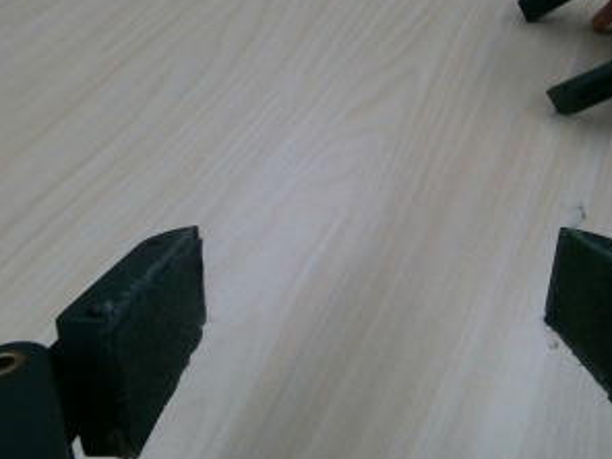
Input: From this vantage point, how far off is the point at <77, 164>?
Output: 25.8 centimeters
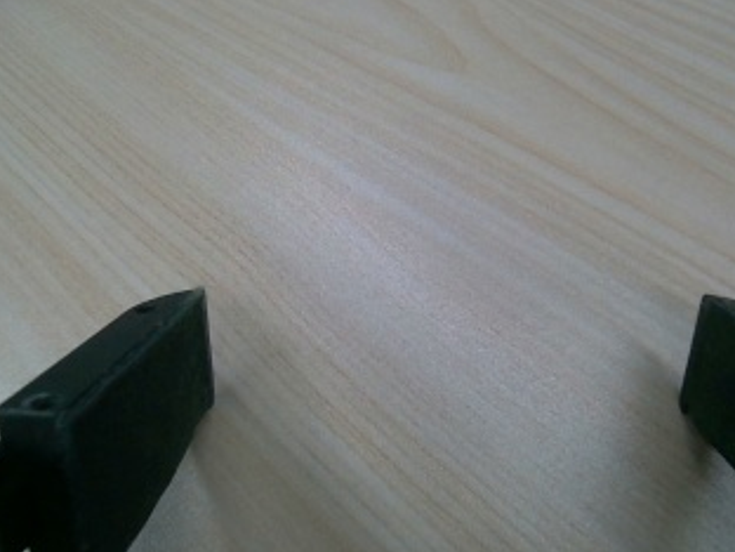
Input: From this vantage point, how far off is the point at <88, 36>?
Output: 15.3 centimeters
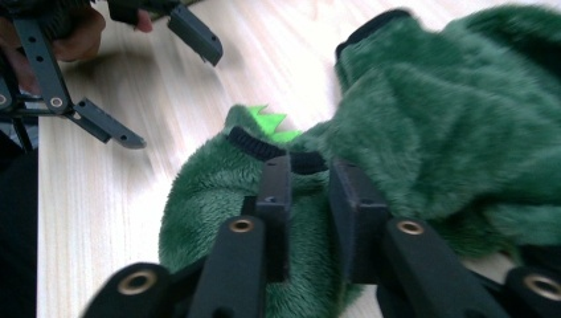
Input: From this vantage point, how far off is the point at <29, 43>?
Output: 15.0 centimeters
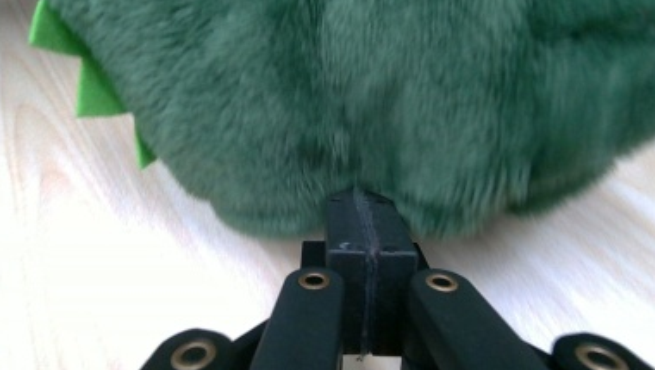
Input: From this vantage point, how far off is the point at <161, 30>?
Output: 8.9 centimeters
